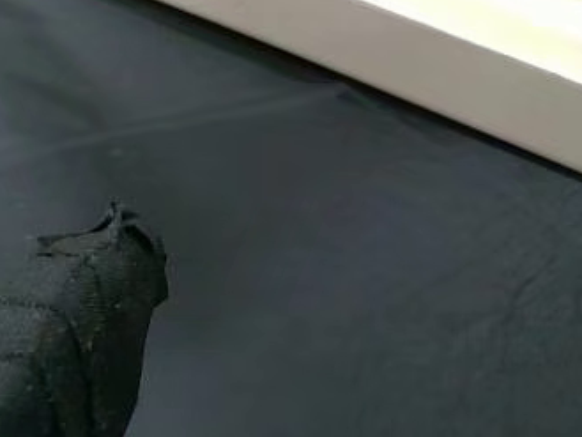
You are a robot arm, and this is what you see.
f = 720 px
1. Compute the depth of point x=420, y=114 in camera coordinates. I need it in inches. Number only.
11.3
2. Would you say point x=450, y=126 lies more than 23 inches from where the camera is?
no
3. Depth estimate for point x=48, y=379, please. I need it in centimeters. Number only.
6.9
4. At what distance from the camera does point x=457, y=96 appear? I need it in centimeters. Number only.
28.0
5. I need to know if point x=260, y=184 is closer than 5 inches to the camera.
no
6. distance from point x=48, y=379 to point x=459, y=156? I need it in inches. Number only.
8.5
